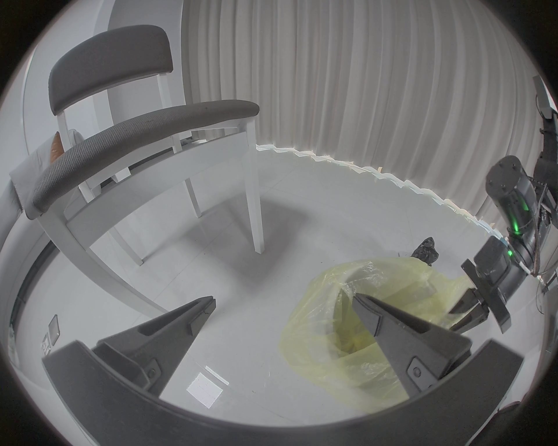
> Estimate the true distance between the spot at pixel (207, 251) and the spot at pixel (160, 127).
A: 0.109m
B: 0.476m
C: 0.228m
B
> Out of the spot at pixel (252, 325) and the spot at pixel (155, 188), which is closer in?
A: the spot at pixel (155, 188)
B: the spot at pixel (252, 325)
A
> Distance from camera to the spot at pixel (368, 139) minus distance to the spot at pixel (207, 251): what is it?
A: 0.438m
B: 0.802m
A
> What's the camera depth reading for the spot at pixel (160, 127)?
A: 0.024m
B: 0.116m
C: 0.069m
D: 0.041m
B
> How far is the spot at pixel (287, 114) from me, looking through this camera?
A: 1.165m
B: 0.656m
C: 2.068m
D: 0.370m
A
